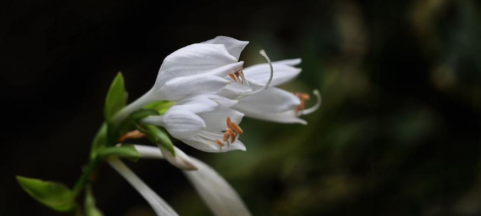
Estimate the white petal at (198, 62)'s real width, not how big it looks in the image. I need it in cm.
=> approximately 1.0 cm
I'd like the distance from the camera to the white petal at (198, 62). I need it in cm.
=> approximately 24.7 cm
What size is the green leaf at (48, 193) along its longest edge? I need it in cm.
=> approximately 2.4 cm
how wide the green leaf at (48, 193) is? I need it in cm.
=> approximately 0.9 cm
